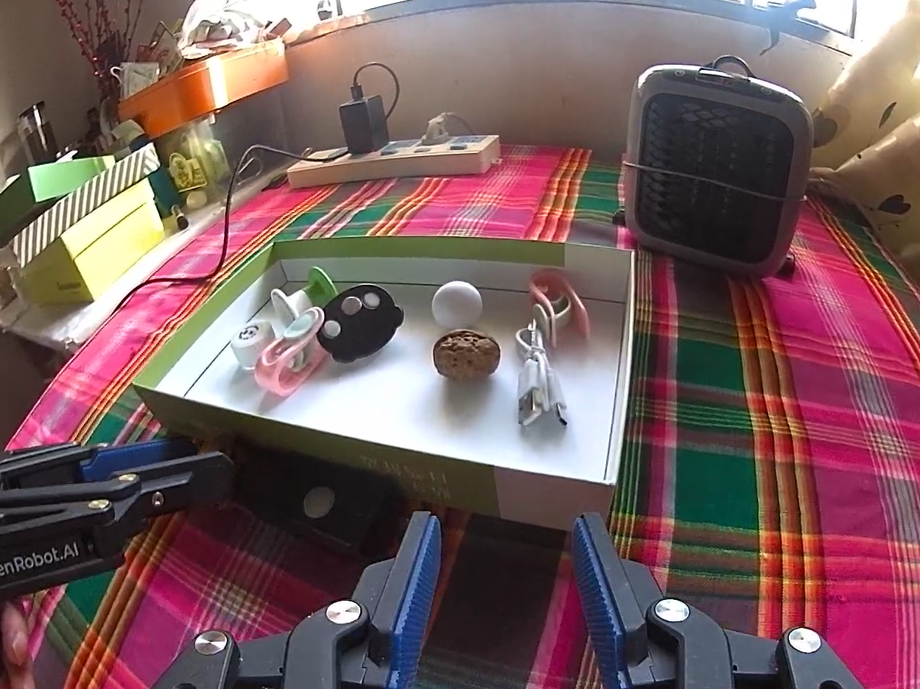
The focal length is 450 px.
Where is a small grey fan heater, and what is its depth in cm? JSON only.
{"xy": [716, 168], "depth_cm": 21.5}
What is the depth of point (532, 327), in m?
0.212
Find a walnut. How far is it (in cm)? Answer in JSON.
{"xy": [467, 354], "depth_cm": 19.1}
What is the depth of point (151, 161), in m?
0.363
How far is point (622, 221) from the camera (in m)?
0.315
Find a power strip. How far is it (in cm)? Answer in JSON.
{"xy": [395, 157], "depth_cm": 41.4}
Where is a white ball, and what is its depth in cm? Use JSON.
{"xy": [458, 302], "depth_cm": 22.3}
